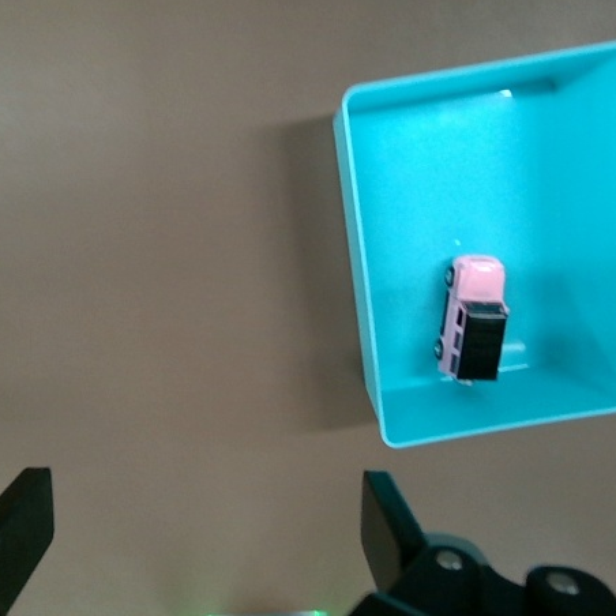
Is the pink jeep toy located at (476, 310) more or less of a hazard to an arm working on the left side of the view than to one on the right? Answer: less
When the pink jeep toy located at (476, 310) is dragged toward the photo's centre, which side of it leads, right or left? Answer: left
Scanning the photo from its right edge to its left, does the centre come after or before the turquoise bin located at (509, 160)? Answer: after
